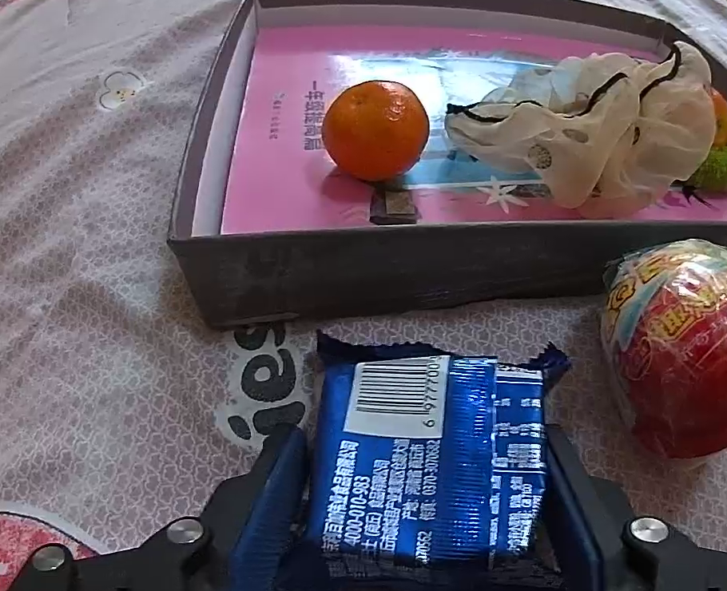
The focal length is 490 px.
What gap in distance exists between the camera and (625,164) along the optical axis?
0.14 metres

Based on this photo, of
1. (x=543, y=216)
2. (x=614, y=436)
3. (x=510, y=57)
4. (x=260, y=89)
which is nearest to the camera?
(x=614, y=436)

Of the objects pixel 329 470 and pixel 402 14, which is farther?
pixel 402 14

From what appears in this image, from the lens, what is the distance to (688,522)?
0.10 meters

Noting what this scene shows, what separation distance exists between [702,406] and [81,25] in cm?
41.4

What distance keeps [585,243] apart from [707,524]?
0.09 m

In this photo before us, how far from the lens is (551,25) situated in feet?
0.93

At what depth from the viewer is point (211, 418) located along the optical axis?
126 millimetres

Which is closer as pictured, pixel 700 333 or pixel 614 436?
pixel 700 333

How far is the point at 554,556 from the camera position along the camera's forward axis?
3.31 inches

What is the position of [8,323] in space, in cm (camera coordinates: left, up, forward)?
(12.7, -0.9, 14.1)

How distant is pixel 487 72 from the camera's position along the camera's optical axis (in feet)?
0.80

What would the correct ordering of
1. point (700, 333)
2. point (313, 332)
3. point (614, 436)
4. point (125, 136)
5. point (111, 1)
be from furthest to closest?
point (111, 1), point (125, 136), point (313, 332), point (614, 436), point (700, 333)

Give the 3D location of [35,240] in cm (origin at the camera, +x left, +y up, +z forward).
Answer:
(12.9, 2.2, 16.1)

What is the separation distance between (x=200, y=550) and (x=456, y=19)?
1.030 feet

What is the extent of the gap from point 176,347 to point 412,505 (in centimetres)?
8.4

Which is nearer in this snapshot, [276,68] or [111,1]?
[276,68]

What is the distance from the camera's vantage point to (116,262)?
15.5 cm

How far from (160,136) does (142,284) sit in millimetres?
86

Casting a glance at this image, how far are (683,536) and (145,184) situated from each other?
20.4 centimetres

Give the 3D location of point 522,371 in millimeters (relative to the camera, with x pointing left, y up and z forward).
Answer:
(-36, -18, 108)

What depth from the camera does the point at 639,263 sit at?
4.45 inches

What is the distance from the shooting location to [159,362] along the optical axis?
0.14 meters
